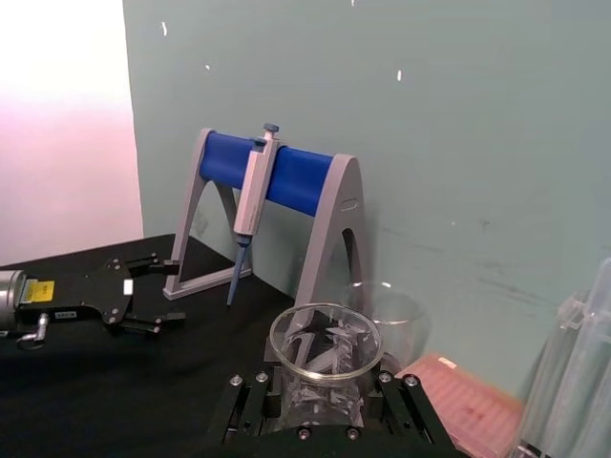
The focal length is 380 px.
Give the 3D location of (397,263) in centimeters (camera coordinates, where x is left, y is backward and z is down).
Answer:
(-12.0, -47.7, 4.4)

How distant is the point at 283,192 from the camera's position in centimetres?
45.3

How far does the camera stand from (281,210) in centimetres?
62.9

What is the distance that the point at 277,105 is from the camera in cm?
58.7

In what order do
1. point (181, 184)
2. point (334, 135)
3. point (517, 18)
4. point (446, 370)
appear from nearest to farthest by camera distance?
point (517, 18)
point (446, 370)
point (334, 135)
point (181, 184)

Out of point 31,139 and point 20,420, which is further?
point 31,139

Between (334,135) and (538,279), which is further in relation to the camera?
(334,135)

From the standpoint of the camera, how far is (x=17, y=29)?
0.820 meters

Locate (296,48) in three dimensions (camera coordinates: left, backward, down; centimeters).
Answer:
(1.0, -53.5, -25.9)

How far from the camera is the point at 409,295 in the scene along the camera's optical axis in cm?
46.0

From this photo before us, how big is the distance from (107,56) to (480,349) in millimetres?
1038

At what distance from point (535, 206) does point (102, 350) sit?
528mm

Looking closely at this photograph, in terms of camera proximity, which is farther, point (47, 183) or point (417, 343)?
point (47, 183)

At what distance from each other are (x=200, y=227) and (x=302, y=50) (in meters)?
0.470

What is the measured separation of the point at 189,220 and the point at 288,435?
0.529 metres

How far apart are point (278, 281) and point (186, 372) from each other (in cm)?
24.9

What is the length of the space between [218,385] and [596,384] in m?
0.383

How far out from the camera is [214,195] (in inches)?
30.88

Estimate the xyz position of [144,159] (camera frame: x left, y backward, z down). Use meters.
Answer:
(0.434, -1.025, -0.190)

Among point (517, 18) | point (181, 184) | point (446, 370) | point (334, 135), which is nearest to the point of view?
point (517, 18)

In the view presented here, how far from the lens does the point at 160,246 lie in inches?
32.02

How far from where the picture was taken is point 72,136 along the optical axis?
946 millimetres

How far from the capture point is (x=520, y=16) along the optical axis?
1.078ft
